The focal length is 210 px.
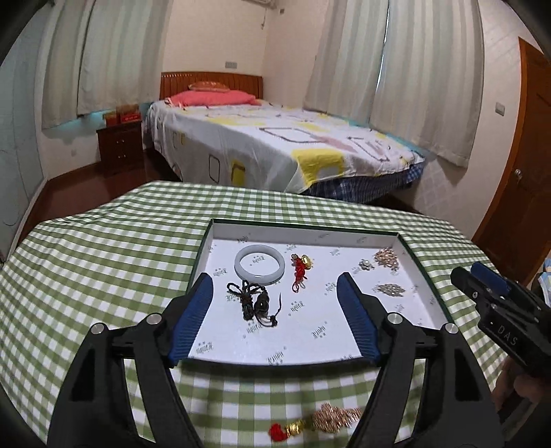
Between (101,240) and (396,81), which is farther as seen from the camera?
(396,81)

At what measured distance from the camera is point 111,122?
4.471ft

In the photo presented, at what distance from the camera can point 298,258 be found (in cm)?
29.2

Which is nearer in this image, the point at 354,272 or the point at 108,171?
the point at 354,272

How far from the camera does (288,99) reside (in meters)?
2.233

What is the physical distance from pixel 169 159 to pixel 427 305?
1543 millimetres

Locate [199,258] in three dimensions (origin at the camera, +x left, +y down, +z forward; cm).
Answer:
(9.3, 4.4, 24.8)

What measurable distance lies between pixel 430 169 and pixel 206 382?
1.846 m

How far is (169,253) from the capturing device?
0.282 m

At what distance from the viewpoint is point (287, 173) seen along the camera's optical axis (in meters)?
0.532

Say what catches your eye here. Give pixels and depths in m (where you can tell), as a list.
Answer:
- pale jade-like bangle [260, 267]
- red-and-gold charm [289, 429]
- tabletop [86, 248]
- black knotted cord pendant [251, 302]
- rose-gold ornament [336, 415]
- shallow white-lined box tray [424, 276]: 0.263 m

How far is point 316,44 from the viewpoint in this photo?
166.3 centimetres

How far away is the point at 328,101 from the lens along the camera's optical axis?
1763 mm

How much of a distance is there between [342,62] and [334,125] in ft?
2.756

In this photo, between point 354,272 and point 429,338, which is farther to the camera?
point 354,272

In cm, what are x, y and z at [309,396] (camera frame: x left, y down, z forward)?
(-3.2, 16.4, 15.0)

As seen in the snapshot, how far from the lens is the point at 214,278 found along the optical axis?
0.845ft

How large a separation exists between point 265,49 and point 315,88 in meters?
1.191
